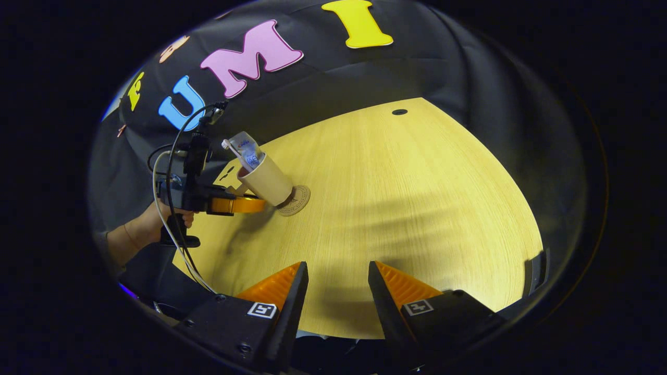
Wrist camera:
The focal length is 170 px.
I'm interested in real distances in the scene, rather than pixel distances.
Distance (pixel (299, 153), pixel (353, 232)): 36.1 cm
distance from pixel (322, 125) to pixel (429, 214): 54.8 cm
pixel (353, 232) depth: 24.1 cm
depth reading for pixel (299, 153): 50.4 cm
